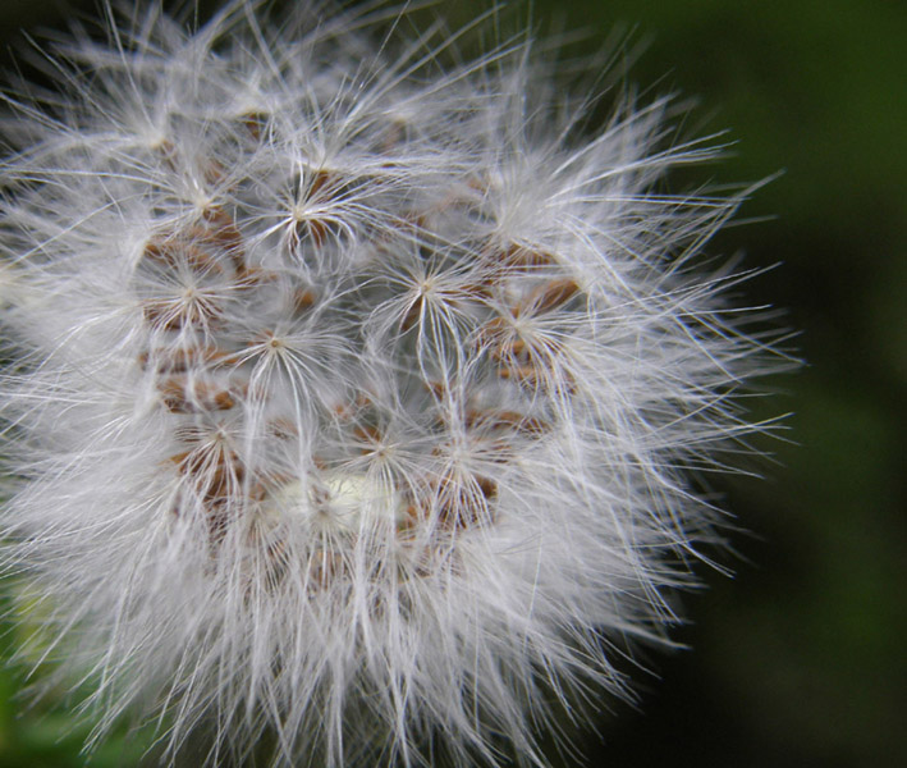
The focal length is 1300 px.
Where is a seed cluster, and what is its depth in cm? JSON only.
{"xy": [347, 355], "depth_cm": 4.3}
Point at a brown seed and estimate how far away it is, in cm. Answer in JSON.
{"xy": [507, 421], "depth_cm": 4.3}
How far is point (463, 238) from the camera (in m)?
0.043
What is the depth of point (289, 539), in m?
0.042
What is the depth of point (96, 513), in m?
0.044
